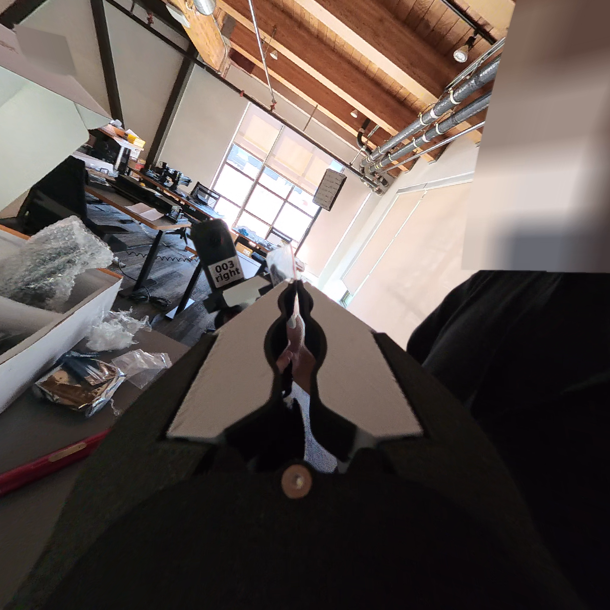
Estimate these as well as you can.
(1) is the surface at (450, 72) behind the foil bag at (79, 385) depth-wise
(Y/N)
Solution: Y.
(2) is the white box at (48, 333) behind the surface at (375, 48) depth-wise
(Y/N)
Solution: N.
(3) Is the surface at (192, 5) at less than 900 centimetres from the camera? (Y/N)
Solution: Y.
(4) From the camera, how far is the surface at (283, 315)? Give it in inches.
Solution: 4.1 inches.
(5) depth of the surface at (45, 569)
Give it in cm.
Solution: 4.3 centimetres.
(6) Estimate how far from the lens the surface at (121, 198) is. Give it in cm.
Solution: 225.7 centimetres.
